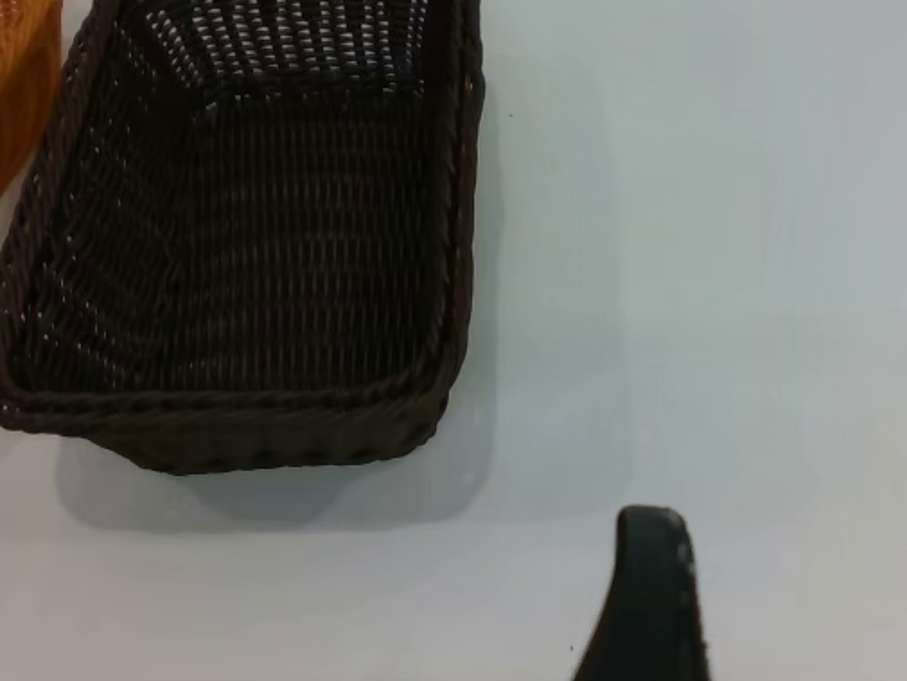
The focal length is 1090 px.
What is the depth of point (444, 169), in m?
0.490
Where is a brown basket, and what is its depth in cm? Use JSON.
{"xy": [230, 288], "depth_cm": 54.9}
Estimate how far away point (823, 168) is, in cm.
59.0
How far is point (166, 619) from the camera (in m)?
0.461
